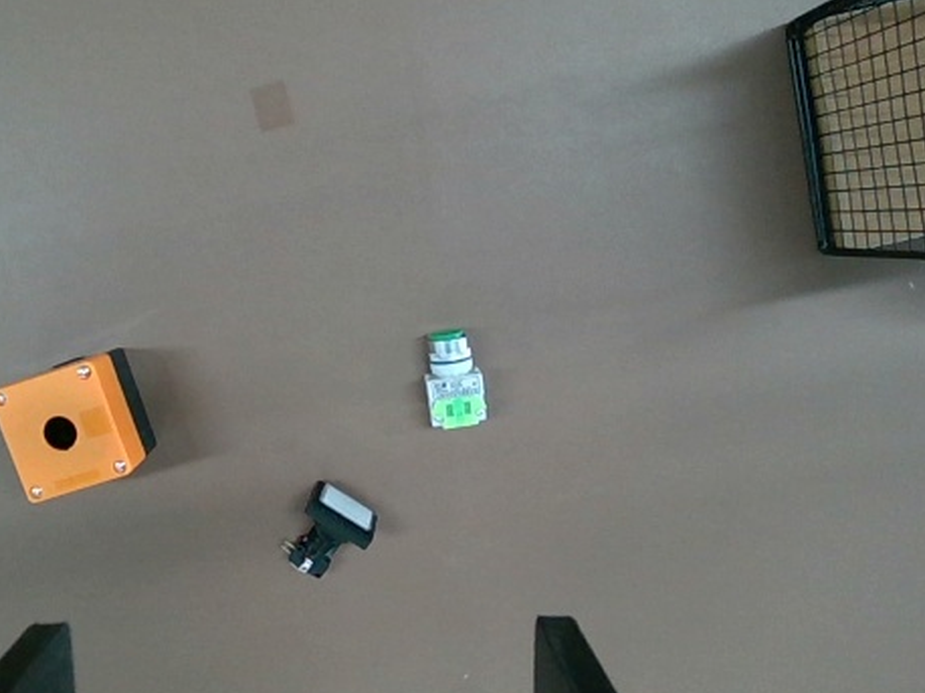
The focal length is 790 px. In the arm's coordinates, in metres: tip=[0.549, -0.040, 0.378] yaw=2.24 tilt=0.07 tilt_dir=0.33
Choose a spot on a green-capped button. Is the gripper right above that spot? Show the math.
Green-capped button: pixel (451, 380)
Going straight down, the gripper lands at: (355, 348)
Error right in the picture ≈ 0.064 m
Error up in the picture ≈ -0.019 m
Picture right, in the arm's axes = (cos(yaw), sin(yaw)) = (cos(2.24), sin(2.24)) = (-0.620, 0.784)
Picture up, in the arm's axes = (-sin(yaw), cos(yaw)) = (-0.784, -0.620)
Move = error right × picture right + error up × picture up = 0.064 × (-0.620, 0.784) + (-0.019) × (-0.784, -0.620) = (-0.025, 0.062) m
Goal = tip + move = (0.549, -0.040) + (-0.025, 0.062) = (0.524, 0.022) m
Length of the move = √((-0.025)² + 0.062²) = 0.067 m
Lined up (within 0.02 m)? 0.067 ≥ 0.02, so no
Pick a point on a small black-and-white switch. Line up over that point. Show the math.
Small black-and-white switch: pixel (340, 526)
Going straight down, the gripper lands at: (355, 348)
Error right in the picture ≈ -0.013 m
Error up in the picture ≈ -0.118 m
Picture right, in the arm's axes = (cos(yaw), sin(yaw)) = (cos(2.24), sin(2.24)) = (-0.620, 0.784)
Picture up, in the arm's axes = (-sin(yaw), cos(yaw)) = (-0.784, -0.620)
Move = error right × picture right + error up × picture up = -0.013 × (-0.620, 0.784) + (-0.118) × (-0.784, -0.620) = (0.101, 0.063) m
Goal = tip + move = (0.549, -0.040) + (0.101, 0.063) = (0.650, 0.023) m
Length of the move = √(0.101² + 0.063²) = 0.119 m
Already lined up (within 0.02 m)? 0.119 ≥ 0.02, so no
